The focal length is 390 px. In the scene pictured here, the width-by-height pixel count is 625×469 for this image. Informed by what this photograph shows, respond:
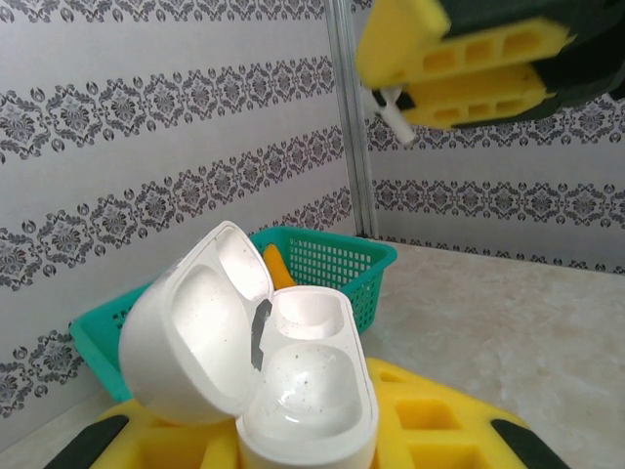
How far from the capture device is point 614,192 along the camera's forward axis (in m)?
0.57

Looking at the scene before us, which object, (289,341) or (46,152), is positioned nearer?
(289,341)

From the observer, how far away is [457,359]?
44.2 centimetres

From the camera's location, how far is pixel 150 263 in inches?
21.29

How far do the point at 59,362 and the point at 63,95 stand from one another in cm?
32.0

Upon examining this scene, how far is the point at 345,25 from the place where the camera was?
73.8 centimetres

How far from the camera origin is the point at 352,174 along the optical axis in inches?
33.59

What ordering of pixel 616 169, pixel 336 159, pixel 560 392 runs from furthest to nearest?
pixel 336 159, pixel 616 169, pixel 560 392

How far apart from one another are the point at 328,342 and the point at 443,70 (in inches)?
3.95

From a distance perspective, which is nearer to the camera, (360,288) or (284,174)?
(360,288)

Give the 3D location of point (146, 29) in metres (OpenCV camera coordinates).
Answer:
(-0.210, -0.274, 0.501)

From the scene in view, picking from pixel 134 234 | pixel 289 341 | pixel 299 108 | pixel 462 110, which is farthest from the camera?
pixel 299 108

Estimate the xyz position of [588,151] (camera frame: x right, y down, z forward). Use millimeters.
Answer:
(427, -130, 574)

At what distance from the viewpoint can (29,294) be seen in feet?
1.44

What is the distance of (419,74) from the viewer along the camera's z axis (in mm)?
129

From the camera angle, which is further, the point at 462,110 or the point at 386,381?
the point at 462,110

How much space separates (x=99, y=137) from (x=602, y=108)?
68.8 cm

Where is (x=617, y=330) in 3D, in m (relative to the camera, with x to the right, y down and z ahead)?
(0.358, 0.107, 0.436)

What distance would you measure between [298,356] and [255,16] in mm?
677

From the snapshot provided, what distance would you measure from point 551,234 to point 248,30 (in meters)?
0.61

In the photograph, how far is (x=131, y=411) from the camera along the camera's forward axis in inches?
2.70

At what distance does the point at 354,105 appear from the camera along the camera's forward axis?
792 millimetres

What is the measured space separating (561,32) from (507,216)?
652mm
